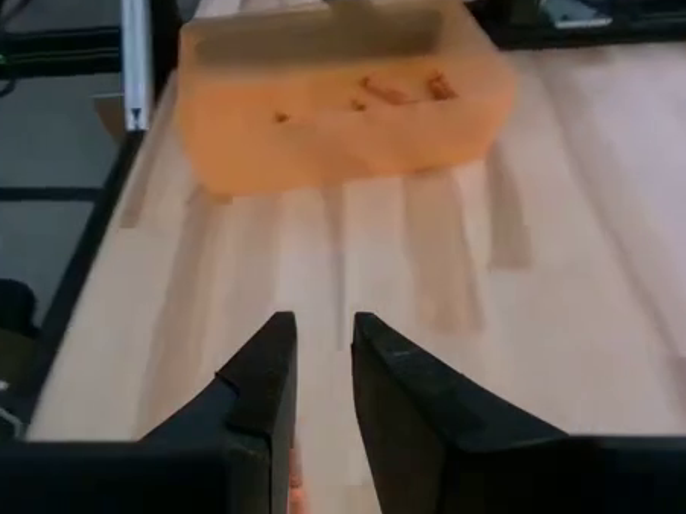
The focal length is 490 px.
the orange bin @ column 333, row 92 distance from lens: 48.2 centimeters
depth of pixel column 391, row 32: 49.0 centimeters
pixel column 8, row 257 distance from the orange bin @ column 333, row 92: 137.1 centimeters
